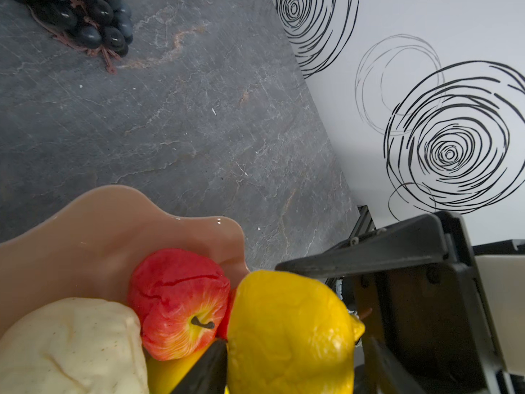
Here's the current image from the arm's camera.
Q: A person stands across from the camera looking straight at it. To that person, is the red apple @ <178, 302> on the left or right side of the cream pear @ <63, 358>?
A. left B. right
A: A
Q: Suppose the right side of the image were blacked out. Would the red apple @ <178, 302> be hidden?
A. yes B. no
A: B
Q: From the wrist camera's view, if the gripper slides right, is it moving toward or away from the cream pear @ <63, 358>?
A. toward B. away from
A: B
